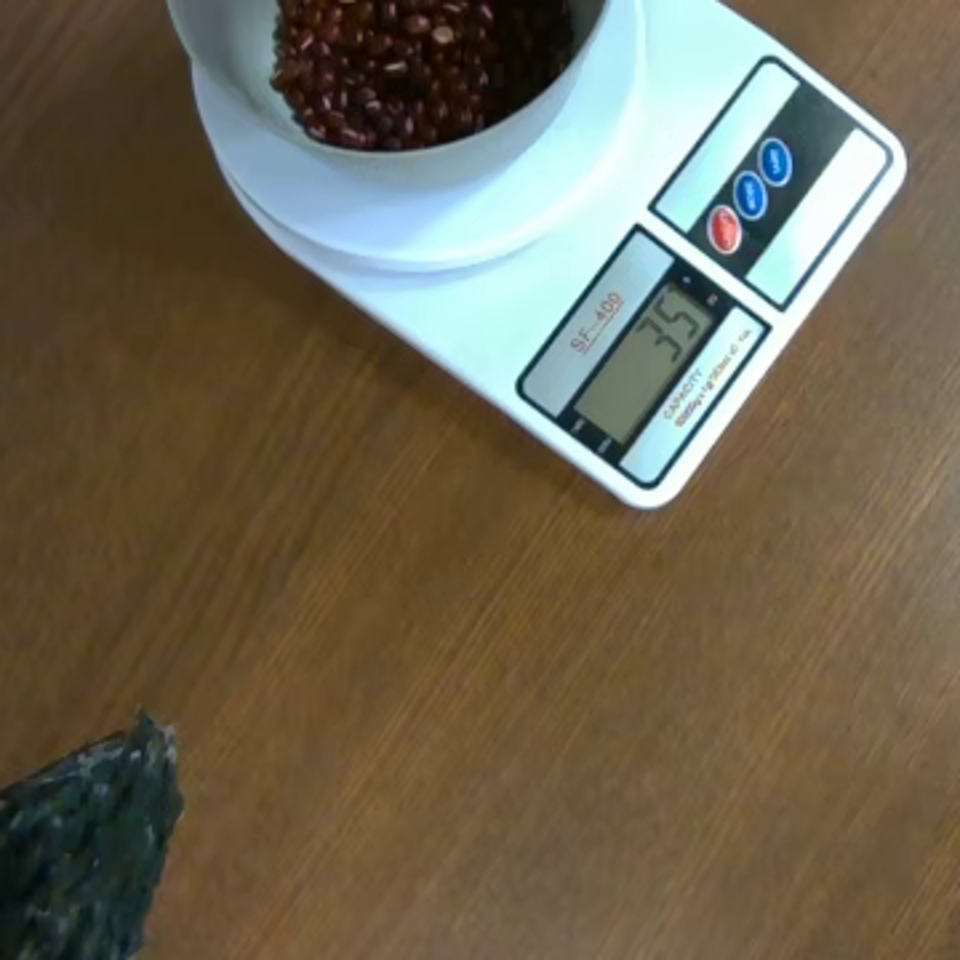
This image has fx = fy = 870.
Please tell me how far I should go up or down in the tool frame to center on the scale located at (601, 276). Use meters. Leave out the unit. Count down as positive. -0.009
How far off are the gripper fingertips from the display, in meters? Leave out the unit. 0.202
What's the approach distance from the fingertips to the scale, in meters? Leave out the unit. 0.210
